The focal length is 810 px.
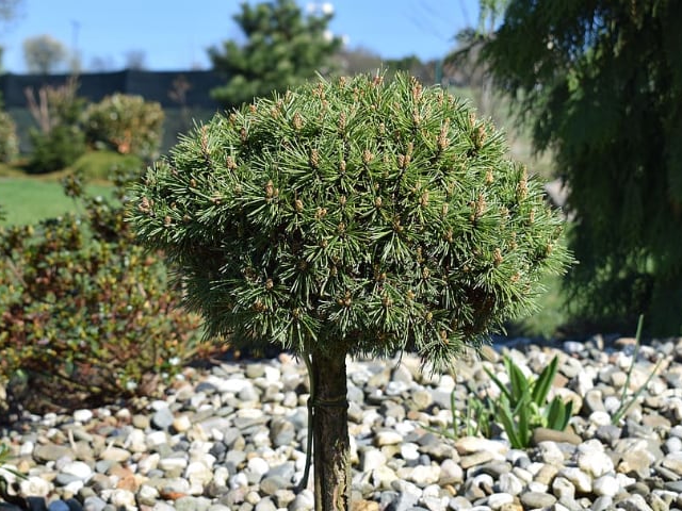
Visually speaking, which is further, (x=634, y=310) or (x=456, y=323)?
(x=634, y=310)

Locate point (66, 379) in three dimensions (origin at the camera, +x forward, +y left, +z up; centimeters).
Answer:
(395, 135, -61)

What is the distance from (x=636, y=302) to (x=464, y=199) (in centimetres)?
384

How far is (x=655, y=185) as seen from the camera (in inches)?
197

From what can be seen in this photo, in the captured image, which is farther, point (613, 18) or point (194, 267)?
point (613, 18)

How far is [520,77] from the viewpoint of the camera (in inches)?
202

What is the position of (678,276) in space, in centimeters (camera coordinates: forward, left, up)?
(506, -211, -13)

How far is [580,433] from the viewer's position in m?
3.53

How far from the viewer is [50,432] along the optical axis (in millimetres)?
3860

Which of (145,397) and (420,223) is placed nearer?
(420,223)

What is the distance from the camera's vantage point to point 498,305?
2.17 metres

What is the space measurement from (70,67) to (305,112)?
54.1 meters

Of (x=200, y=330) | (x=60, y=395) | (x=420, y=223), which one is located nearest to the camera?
(x=420, y=223)

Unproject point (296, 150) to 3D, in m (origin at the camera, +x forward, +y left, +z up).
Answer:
(2.02, 0.11, 0.26)

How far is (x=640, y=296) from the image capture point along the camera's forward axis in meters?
5.48

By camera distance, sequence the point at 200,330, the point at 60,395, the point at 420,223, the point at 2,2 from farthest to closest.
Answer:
the point at 2,2 > the point at 200,330 > the point at 60,395 > the point at 420,223

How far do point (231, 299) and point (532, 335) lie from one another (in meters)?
4.04

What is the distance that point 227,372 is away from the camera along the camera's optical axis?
176 inches

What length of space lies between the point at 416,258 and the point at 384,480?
136 cm

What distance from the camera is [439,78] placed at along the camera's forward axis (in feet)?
20.3

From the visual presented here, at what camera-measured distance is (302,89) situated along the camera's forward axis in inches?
92.8

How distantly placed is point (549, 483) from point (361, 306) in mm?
1404

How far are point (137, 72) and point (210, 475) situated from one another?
1767 cm
